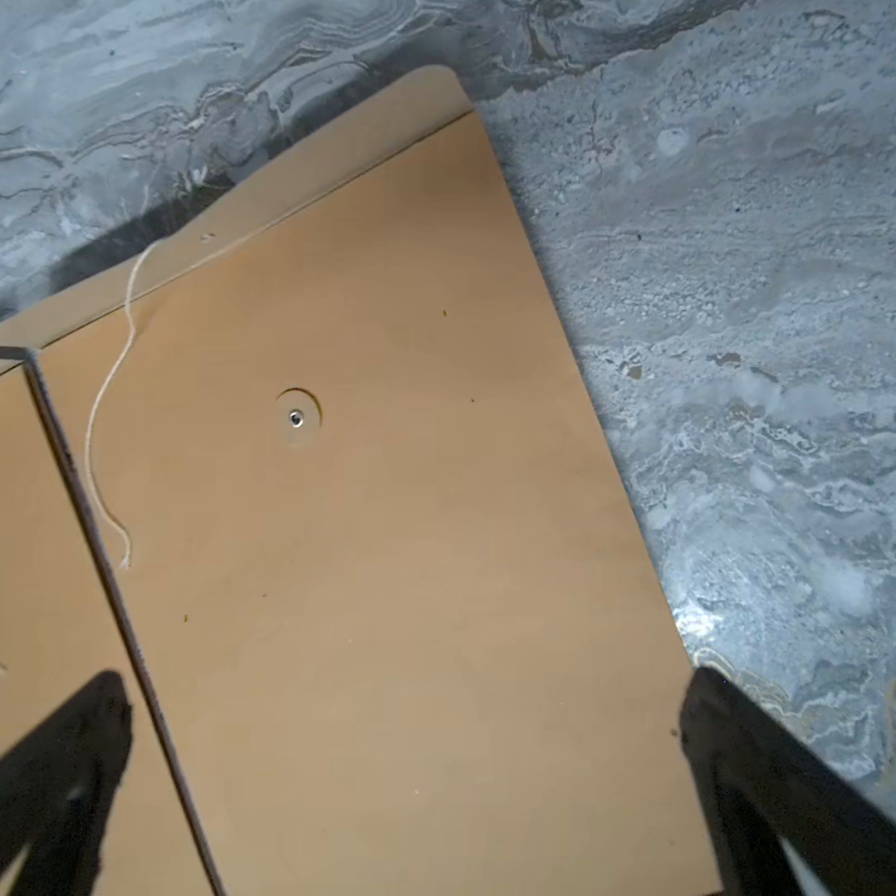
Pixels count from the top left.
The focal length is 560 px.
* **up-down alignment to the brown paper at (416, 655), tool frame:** down by 4.8 inches
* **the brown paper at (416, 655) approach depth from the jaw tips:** 4.3 inches
